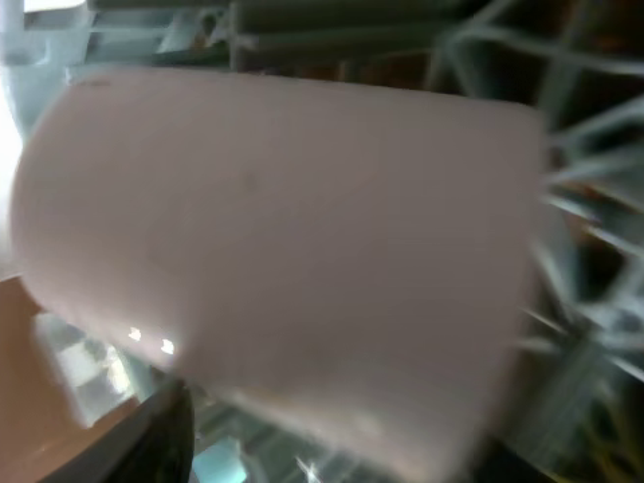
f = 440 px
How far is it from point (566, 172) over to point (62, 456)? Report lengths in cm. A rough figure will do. 121 centimeters.
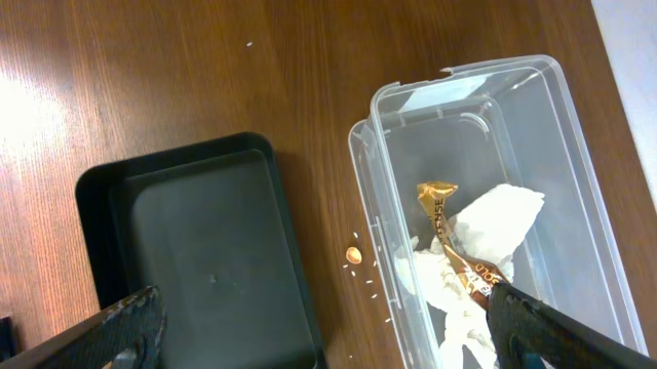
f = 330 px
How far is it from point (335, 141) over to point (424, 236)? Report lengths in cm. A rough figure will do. 15 centimeters.
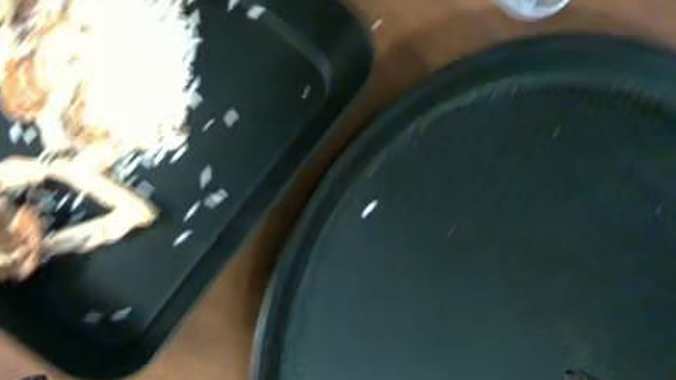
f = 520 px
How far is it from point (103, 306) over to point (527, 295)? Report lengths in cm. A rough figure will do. 21 centimeters.
